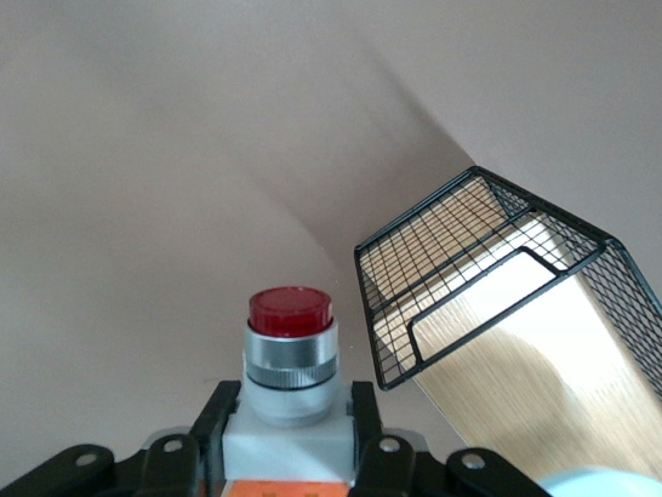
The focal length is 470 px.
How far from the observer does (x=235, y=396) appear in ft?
0.497

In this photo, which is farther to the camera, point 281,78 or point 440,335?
point 281,78

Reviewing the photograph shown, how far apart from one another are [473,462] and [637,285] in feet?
0.694

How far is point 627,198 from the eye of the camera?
497 millimetres

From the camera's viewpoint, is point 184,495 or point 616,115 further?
point 616,115

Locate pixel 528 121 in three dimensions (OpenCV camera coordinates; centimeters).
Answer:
(19.8, -12.7, 47.2)

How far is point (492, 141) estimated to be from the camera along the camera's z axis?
1.570 ft

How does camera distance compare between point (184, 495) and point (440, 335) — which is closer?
point (184, 495)

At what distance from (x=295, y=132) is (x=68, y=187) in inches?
9.80

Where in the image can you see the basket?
[479,315]

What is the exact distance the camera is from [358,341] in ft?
1.808

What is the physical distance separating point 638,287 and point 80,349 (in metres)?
0.562

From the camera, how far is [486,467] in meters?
0.107

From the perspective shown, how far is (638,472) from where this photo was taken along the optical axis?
0.408m

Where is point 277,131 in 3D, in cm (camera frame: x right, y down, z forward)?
(-5.5, -11.8, 47.5)

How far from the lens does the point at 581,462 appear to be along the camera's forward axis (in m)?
0.396

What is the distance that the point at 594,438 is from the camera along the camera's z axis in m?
0.391

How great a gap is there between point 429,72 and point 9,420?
2.135ft
